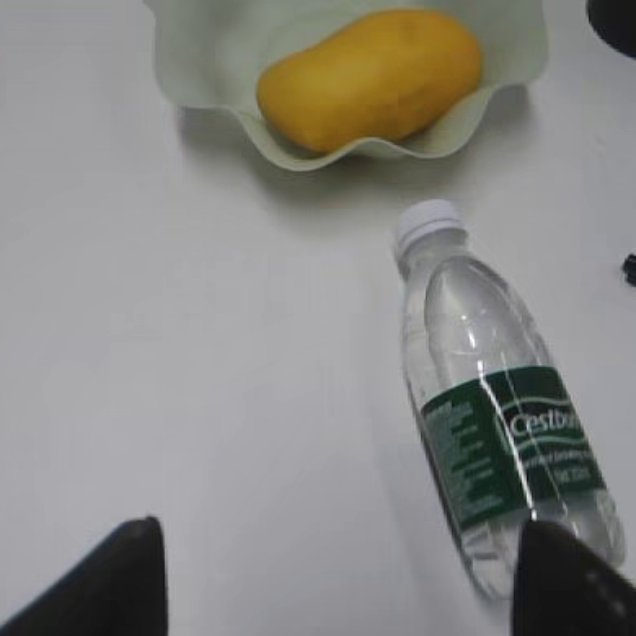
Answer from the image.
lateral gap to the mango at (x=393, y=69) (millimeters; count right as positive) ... +32
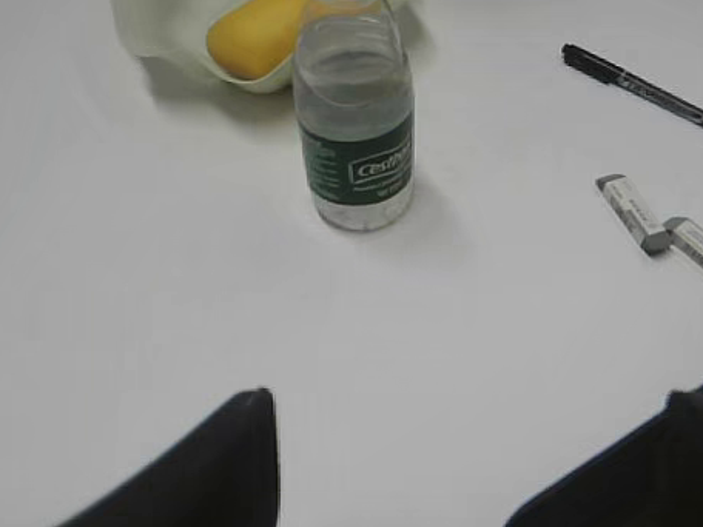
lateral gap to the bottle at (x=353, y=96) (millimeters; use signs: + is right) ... -49
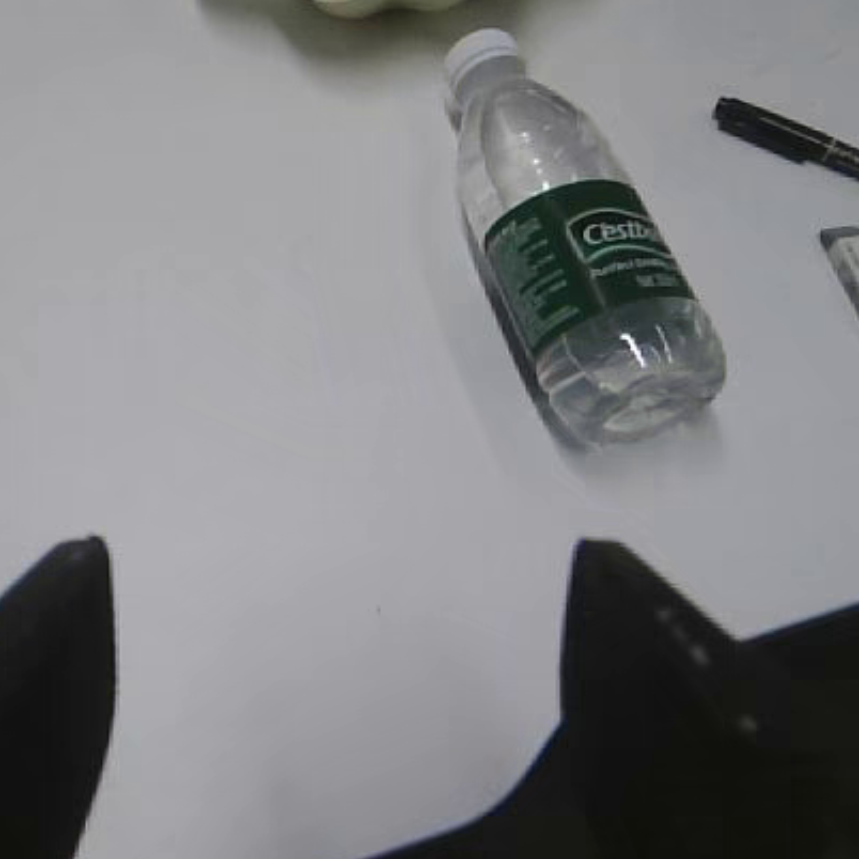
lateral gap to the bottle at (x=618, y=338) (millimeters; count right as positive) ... +95
